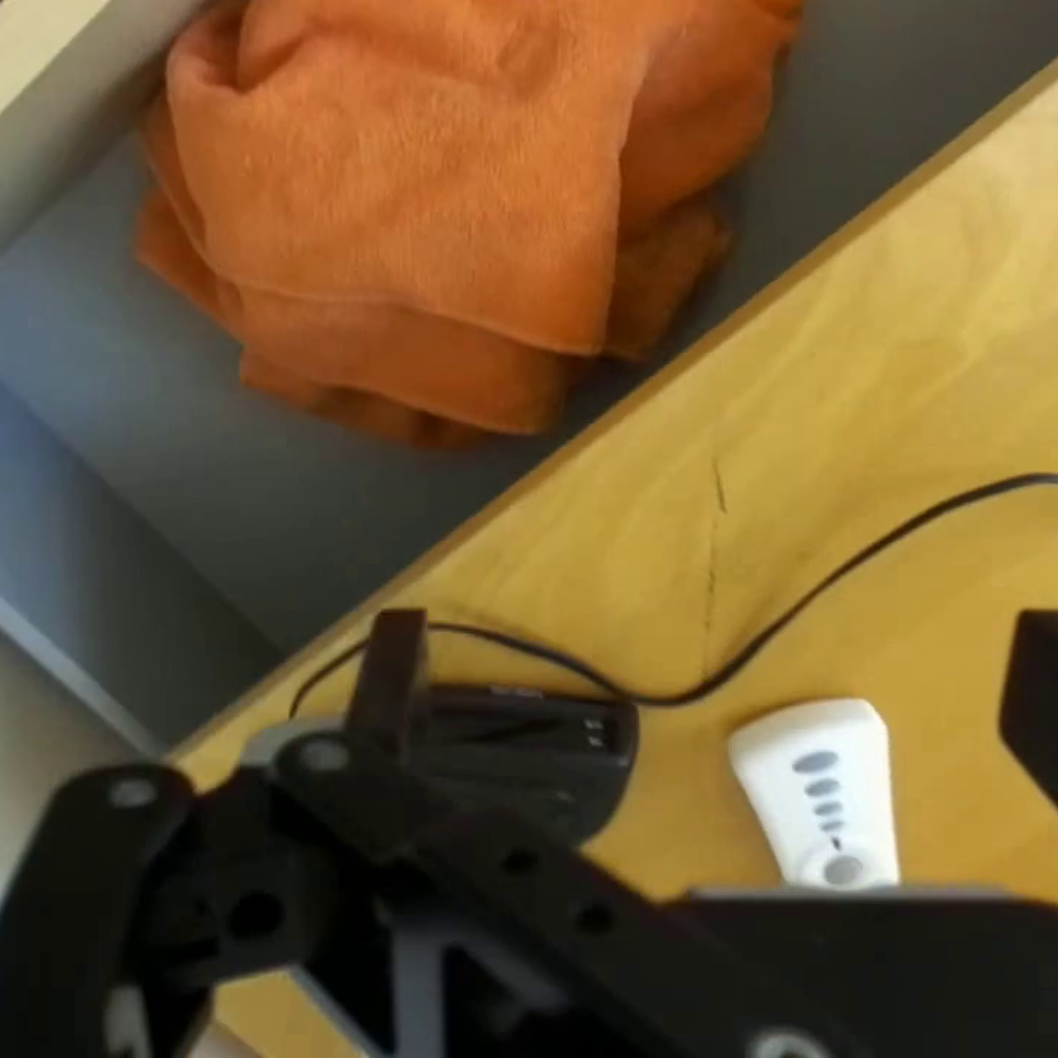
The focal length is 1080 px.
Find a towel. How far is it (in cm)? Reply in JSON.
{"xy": [426, 190], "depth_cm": 50.2}
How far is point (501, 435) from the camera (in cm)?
64.6
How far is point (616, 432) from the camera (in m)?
0.400
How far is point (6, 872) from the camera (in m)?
0.540
